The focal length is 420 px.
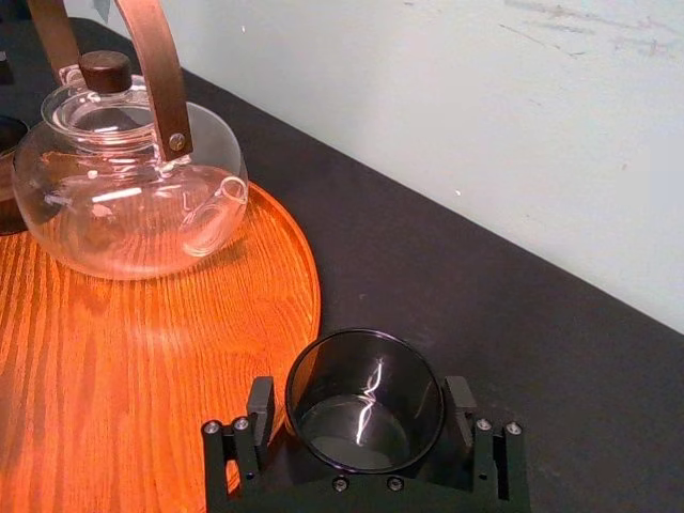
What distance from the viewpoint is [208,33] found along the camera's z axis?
19.42 inches

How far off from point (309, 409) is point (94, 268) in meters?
0.16

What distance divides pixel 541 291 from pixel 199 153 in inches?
9.92

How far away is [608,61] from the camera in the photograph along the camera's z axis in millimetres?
248

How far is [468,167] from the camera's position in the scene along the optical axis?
0.34 m

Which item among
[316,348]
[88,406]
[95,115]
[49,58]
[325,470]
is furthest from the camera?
[49,58]

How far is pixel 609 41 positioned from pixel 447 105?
0.11m

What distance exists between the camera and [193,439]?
0.671 feet

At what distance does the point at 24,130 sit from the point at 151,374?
21.1 centimetres

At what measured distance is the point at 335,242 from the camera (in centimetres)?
32.6

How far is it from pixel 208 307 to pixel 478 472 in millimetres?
186

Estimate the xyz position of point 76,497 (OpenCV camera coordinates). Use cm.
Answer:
(-11.7, 10.3, 18.3)

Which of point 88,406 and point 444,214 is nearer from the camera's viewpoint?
point 88,406

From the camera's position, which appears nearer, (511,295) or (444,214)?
(511,295)

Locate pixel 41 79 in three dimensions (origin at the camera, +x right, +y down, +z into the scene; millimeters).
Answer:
(-364, -220, 500)

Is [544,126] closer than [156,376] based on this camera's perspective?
No

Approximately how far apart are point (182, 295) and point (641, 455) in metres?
0.28

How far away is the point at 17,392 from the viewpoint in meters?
0.21

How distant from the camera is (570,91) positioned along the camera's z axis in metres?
0.27

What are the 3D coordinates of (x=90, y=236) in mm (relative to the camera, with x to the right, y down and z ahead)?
(-149, -15, 244)

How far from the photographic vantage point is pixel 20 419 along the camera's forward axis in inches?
8.10

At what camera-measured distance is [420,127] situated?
0.36m

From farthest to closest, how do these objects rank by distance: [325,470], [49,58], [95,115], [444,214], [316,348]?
[444,214] → [49,58] → [95,115] → [316,348] → [325,470]
